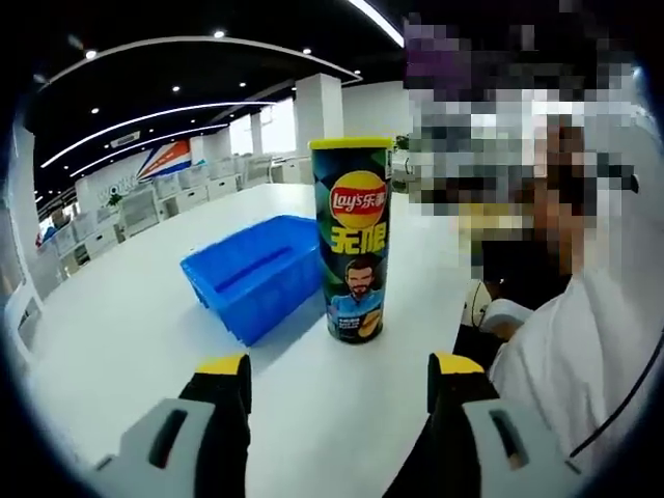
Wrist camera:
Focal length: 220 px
- farther of the spot at column 224, row 91 and the spot at column 162, row 189: the spot at column 224, row 91
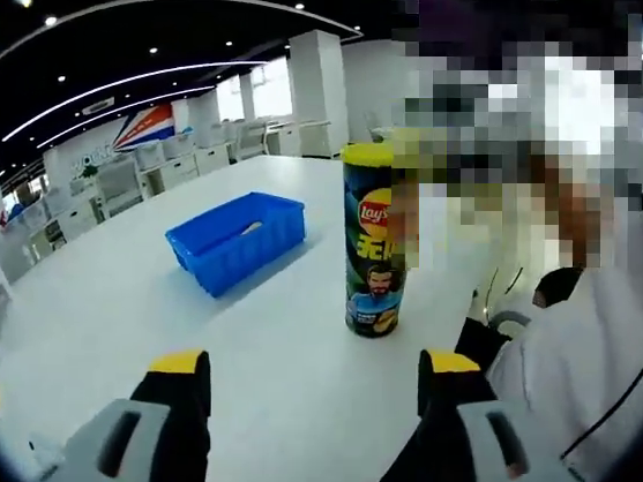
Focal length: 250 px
- farther of the spot at column 335, row 313 and the white bench at column 271, row 351: the spot at column 335, row 313
